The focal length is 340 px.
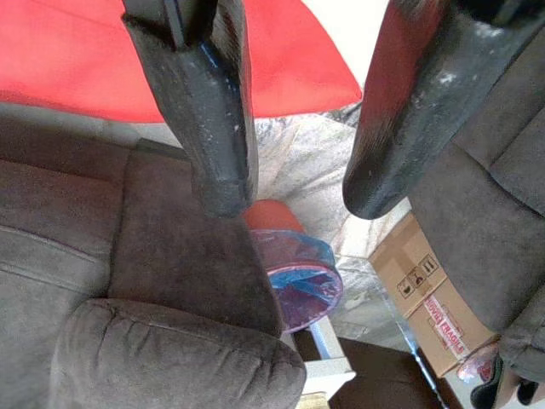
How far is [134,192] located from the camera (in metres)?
0.522

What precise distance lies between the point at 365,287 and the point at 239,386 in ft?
3.619

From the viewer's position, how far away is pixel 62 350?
1.120 feet

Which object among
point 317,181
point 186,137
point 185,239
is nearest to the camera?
point 186,137

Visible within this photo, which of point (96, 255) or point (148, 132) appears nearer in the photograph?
point (96, 255)

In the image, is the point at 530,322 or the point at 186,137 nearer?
the point at 186,137

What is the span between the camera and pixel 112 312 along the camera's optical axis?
0.342 metres

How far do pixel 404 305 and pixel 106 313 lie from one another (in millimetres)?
942

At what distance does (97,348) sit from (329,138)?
67.1cm

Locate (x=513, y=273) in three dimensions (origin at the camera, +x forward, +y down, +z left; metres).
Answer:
(0.635, 0.123, -0.454)

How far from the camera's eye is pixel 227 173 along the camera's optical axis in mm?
71

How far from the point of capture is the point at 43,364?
408mm

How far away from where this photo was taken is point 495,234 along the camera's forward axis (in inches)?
26.62

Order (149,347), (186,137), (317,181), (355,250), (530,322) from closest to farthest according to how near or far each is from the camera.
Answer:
(186,137), (149,347), (530,322), (317,181), (355,250)

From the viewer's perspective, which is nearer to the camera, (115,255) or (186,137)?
(186,137)

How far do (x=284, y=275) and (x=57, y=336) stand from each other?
43.4 centimetres

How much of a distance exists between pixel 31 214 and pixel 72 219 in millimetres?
42

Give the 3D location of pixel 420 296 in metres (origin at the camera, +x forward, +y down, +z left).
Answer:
(1.011, 0.267, -0.437)

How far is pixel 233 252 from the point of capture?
524 mm

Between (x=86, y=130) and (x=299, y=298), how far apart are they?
0.625 metres

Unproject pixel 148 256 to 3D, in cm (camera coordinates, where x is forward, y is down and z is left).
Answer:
(44.9, 6.4, 16.9)

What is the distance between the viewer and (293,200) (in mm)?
943

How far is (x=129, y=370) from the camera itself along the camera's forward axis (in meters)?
0.313
